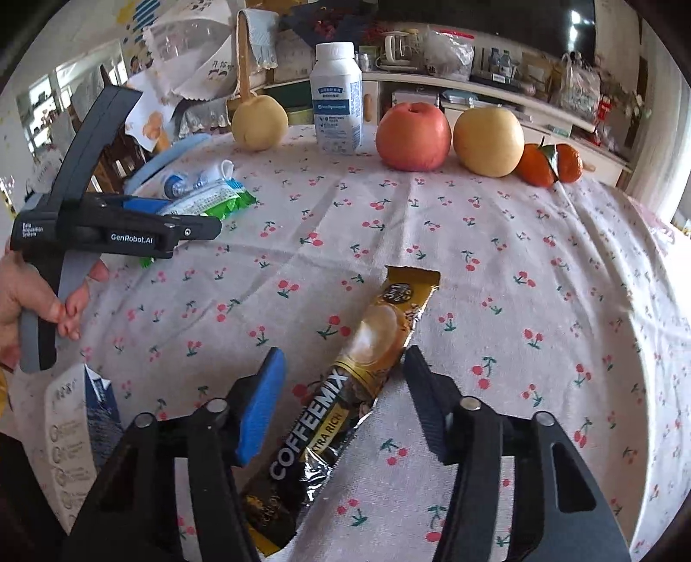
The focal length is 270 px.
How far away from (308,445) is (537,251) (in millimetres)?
197

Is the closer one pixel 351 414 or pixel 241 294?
pixel 351 414

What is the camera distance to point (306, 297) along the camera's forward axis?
0.501ft

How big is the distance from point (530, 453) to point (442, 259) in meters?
0.13

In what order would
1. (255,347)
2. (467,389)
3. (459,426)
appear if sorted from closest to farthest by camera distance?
1. (459,426)
2. (467,389)
3. (255,347)

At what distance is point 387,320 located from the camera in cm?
12.0

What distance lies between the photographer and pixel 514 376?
111 mm

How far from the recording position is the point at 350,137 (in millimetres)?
258

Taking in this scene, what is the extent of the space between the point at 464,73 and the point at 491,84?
0.483 feet

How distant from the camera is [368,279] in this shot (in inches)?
6.20

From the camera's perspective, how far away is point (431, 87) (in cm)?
94.6

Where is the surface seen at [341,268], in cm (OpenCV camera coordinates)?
(-0.4, -1.1, 16.5)

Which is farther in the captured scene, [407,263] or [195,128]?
[195,128]

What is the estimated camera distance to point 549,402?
99mm

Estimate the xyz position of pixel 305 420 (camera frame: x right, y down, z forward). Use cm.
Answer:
(-1.6, 5.0, 9.0)

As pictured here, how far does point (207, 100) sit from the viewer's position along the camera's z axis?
97.8cm

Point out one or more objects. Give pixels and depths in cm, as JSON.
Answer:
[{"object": "sachet", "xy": [346, 402], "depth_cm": 9.8}]

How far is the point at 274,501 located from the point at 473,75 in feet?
4.66
